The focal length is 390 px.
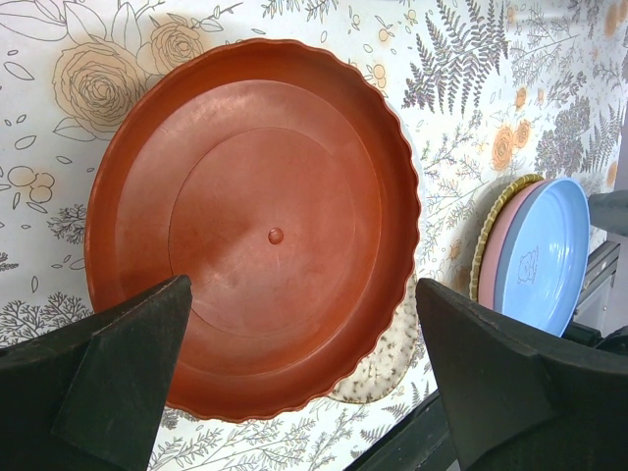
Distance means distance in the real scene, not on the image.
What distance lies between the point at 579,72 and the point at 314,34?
406 mm

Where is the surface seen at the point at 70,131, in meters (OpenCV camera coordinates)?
(-0.104, -0.047, 0.167)

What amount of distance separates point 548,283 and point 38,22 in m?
0.506

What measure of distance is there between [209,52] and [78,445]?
0.130 meters

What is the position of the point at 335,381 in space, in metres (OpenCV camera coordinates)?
(0.016, 0.077, 0.209)

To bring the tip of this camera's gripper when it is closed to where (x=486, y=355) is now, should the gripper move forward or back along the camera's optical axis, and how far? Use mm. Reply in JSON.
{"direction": "back", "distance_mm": 57}

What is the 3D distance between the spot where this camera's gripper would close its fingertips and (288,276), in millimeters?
55

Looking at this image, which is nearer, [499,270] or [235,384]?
[235,384]

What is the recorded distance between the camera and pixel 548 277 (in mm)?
442

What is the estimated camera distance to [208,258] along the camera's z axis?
17.7 cm

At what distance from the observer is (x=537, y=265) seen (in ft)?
1.398

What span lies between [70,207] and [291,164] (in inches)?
4.11

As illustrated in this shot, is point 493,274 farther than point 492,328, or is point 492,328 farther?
point 493,274

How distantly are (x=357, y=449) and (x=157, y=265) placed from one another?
0.282m

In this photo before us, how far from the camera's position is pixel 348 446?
1.115 ft

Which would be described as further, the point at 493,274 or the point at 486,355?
the point at 493,274

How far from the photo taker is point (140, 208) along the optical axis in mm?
155

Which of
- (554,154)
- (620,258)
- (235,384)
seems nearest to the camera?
(235,384)

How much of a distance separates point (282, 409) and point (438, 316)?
0.343 feet

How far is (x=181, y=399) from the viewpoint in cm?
16.4

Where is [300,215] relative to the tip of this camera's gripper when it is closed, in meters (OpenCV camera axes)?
(-0.002, -0.030, 0.051)

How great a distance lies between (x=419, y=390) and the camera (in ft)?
1.285

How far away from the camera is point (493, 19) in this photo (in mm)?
334

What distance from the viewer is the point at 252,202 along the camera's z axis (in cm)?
18.4

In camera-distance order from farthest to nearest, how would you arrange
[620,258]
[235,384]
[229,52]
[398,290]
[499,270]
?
[620,258], [499,270], [398,290], [235,384], [229,52]

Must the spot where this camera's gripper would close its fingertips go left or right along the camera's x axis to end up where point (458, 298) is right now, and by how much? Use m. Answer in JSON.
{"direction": "right", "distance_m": 0.047}

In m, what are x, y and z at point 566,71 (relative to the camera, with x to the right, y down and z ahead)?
(0.301, -0.194, 0.440)
